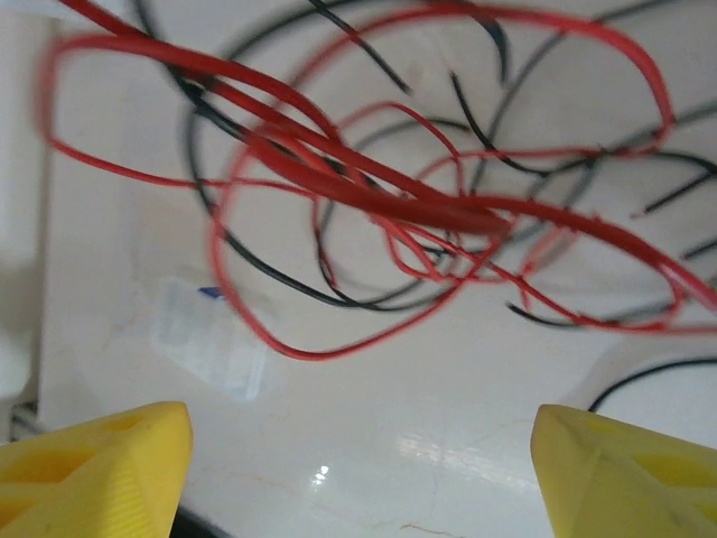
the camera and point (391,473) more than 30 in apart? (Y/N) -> N
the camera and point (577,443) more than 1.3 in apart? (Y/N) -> Y
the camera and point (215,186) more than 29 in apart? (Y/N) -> N
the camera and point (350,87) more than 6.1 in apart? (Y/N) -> Y
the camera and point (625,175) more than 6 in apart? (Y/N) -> Y
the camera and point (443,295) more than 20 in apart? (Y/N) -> N
